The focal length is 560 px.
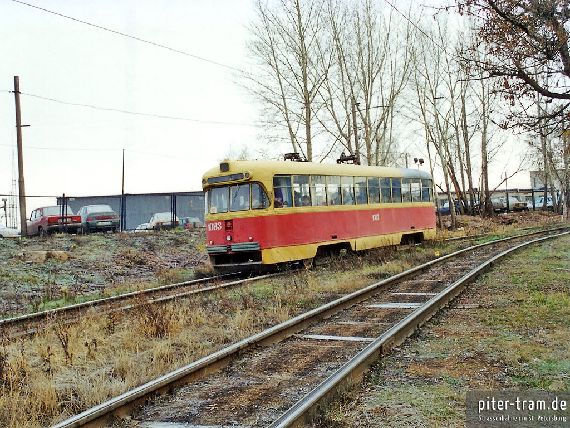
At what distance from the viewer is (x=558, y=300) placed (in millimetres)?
8461

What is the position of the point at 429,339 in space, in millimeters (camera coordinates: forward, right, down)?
(6641, 1707, 1477)

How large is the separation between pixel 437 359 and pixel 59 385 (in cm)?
365

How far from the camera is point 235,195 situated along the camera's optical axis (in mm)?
14102

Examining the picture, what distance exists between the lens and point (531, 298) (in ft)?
28.6

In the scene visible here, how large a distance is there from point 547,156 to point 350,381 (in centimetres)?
3947

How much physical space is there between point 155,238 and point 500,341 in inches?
638

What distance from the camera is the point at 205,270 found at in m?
15.5

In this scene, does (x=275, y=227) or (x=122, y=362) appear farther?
(x=275, y=227)

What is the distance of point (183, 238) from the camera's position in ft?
70.9

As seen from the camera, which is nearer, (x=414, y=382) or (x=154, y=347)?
(x=414, y=382)

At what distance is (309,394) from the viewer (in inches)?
177

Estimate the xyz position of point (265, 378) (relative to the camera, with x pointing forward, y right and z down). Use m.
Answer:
(5.32, -0.18, 1.55)

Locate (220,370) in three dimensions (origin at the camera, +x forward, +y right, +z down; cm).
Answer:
(560, -65, 156)

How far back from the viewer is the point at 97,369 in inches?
225

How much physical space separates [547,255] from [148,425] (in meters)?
14.0

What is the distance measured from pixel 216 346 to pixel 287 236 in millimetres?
7626

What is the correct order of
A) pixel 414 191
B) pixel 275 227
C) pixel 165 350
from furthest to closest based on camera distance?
1. pixel 414 191
2. pixel 275 227
3. pixel 165 350

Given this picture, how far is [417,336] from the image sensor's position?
6770 mm

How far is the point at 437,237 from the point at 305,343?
1981 cm

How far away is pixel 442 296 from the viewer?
8.76 meters

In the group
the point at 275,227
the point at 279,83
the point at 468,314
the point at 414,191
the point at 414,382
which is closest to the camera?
the point at 414,382
